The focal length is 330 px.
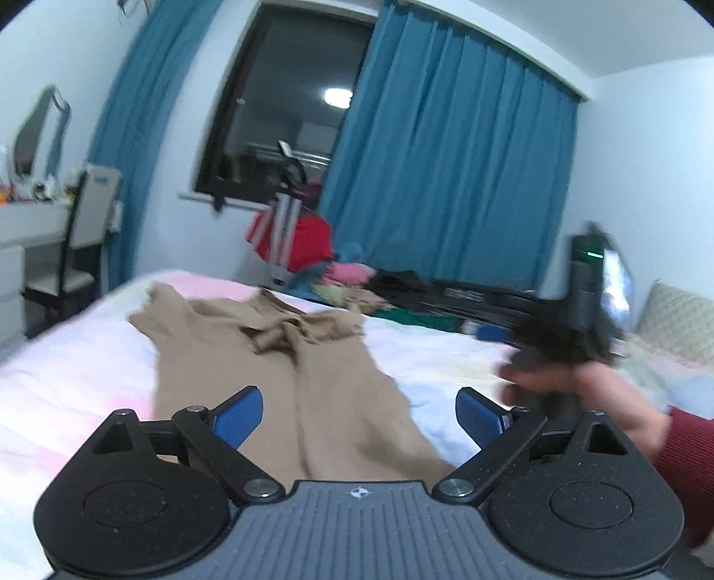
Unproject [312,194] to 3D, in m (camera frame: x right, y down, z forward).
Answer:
(-0.276, -0.653, 1.808)

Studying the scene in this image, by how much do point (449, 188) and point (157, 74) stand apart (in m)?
2.009

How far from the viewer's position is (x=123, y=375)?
1.074 ft

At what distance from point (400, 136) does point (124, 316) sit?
5.633 ft

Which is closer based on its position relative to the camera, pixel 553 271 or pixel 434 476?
pixel 434 476

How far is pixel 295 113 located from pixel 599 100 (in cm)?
222.5

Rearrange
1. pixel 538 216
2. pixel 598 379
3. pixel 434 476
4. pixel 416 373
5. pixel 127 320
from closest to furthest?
1. pixel 598 379
2. pixel 434 476
3. pixel 127 320
4. pixel 416 373
5. pixel 538 216

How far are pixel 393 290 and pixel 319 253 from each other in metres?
0.404

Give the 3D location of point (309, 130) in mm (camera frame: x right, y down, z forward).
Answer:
(-316, -1105, 1826)

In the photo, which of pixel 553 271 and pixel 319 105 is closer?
pixel 319 105

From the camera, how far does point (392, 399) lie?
1.546 feet

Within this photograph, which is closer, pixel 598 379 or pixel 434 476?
pixel 598 379

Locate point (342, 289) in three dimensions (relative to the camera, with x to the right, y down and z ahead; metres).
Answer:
(-0.091, -0.093, 1.602)

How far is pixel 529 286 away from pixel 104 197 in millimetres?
2660

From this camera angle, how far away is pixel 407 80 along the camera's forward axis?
161.4 centimetres

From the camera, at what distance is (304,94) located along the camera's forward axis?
1.761 meters

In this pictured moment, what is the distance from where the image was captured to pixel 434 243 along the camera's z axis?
197.6 centimetres

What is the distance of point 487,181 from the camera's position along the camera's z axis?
73.95 inches

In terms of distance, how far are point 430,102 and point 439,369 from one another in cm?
172.0

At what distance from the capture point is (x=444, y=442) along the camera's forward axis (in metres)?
0.416

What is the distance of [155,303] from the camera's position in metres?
0.495

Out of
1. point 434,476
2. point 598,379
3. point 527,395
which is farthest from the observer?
point 434,476

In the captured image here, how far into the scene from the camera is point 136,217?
5.356 ft
